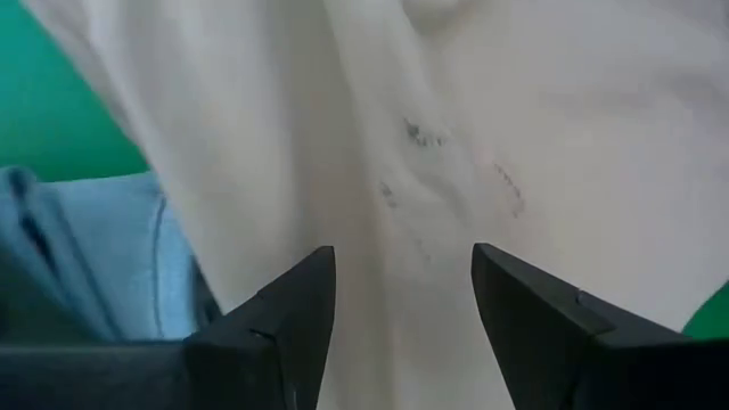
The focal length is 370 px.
Q1. how far away is point (306, 319) from the camera in this shot
Report lengths in inches.
A1. 2.9

Q2. Is point (522, 305) less than 2 in away from where the picture was taken?
A2. no

Q3. Not the pixel distance, the real one: how far is point (278, 264) from point (547, 305), in inches?
A3. 3.9

Q4. Is the gap between the camera and point (537, 277) smaller than 4 in?
A4. yes

Q5. Work out how far point (565, 309) is from the camera's viewpoint. Report lengths in inches.
A5. 2.6

Q6. Work out how far point (508, 264) is from the camera's viewpoint. Report lengths in inches.
A6. 3.4

